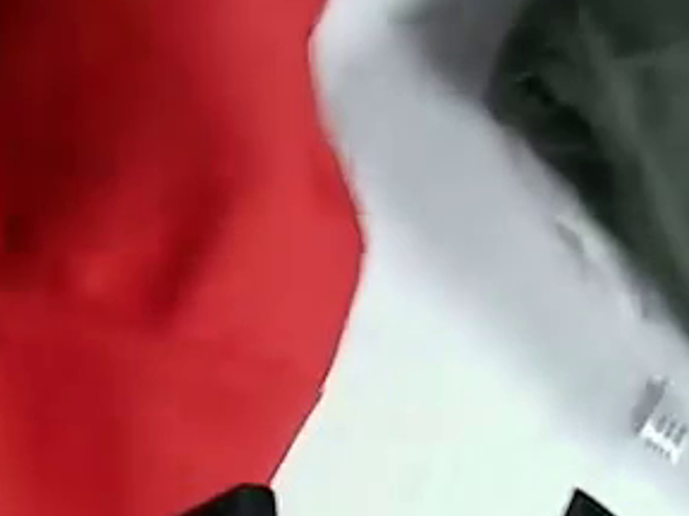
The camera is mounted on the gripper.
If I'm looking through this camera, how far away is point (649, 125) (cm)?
25.0 cm
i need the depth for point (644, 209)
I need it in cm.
24.8 cm
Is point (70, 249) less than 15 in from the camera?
yes
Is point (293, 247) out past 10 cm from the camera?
yes
